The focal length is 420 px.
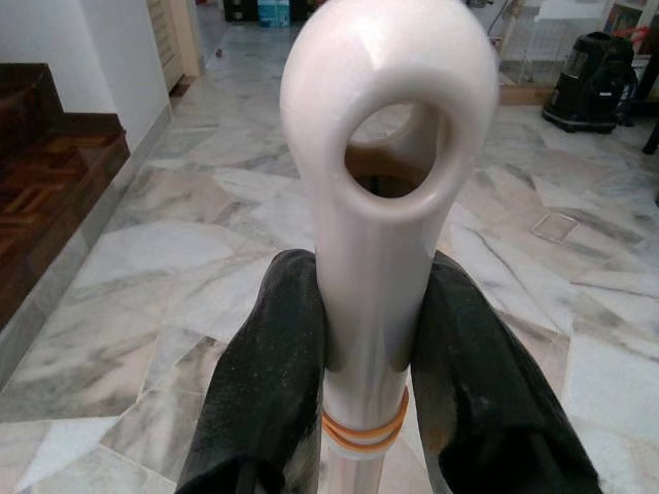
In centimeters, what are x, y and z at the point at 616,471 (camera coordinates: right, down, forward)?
(54.6, 44.0, 81.2)

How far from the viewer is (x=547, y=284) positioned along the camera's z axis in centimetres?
120.0

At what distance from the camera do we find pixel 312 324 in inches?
2.79

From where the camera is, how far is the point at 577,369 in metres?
0.978

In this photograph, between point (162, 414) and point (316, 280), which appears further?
point (162, 414)

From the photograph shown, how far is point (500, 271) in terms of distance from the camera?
1242mm

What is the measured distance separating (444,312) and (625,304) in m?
1.337

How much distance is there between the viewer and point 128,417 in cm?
86.6

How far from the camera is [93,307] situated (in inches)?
42.87

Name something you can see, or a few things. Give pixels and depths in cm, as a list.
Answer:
- cream plastic broom handle (377,205): 6.2 cm

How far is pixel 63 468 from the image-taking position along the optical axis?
2.599ft

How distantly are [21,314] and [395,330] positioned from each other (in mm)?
1156

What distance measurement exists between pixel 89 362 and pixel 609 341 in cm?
125.7

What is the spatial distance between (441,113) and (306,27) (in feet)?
0.077

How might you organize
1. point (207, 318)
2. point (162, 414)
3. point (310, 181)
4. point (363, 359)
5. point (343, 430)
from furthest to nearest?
point (207, 318)
point (162, 414)
point (343, 430)
point (363, 359)
point (310, 181)

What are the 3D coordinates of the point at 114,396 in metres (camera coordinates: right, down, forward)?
(-0.473, 0.327, 0.900)

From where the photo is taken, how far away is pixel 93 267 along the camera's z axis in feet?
3.968

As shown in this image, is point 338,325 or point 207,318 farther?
point 207,318
